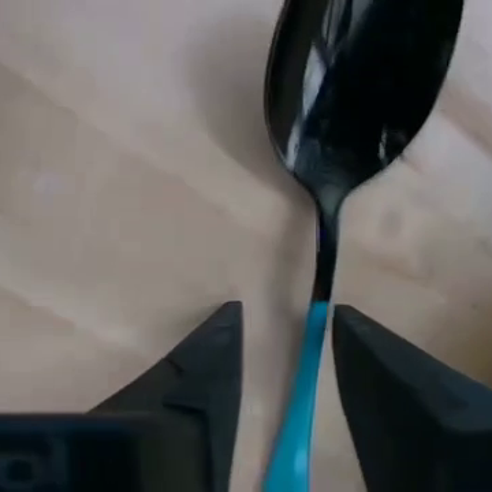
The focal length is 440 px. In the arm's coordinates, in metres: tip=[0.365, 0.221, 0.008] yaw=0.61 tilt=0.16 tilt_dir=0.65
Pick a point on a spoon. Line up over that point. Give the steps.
Spoon: at (356, 94)
Spot straight below the gripper: (290, 320)
Error right in the picture ≈ 0.008 m
Error up in the picture ≈ 0.054 m
Picture right, in the arm's axes = (cos(yaw), sin(yaw)) = (cos(0.61), sin(0.61)) = (0.820, 0.573)
Picture up, in the arm's axes = (-sin(yaw), cos(yaw)) = (-0.573, 0.820)
Move = error right * picture right + error up * picture up = 0.008 * (0.820, 0.573) + 0.054 * (-0.573, 0.820) = (-0.024, 0.049) m
Target = tip + move = (0.365, 0.221) + (-0.024, 0.049) = (0.341, 0.270) m
Length of the move = sqrt((-0.024)^2 + 0.049^2) = 0.055 m
Lined up before the move (within 0.02 m)? 0.055 >= 0.02, so no
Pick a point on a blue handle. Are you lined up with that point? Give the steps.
Blue handle: at (308, 383)
Spot straight below the gripper: (290, 320)
Error right in the picture ≈ 0.005 m
Error up in the picture ≈ -0.019 m
Picture right, in the arm's axes = (cos(yaw), sin(yaw)) = (cos(0.61), sin(0.61)) = (0.820, 0.573)
Picture up, in the arm's axes = (-sin(yaw), cos(yaw)) = (-0.573, 0.820)
Move = error right * picture right + error up * picture up = 0.005 * (0.820, 0.573) + (-0.019) * (-0.573, 0.820) = (0.015, -0.013) m
Target = tip + move = (0.365, 0.221) + (0.015, -0.013) = (0.380, 0.208) m
Length of the move = sqrt(0.015^2 + (-0.013)^2) = 0.01985 m
Lined up (within 0.02 m)? 0.01985 < 0.02, so yes
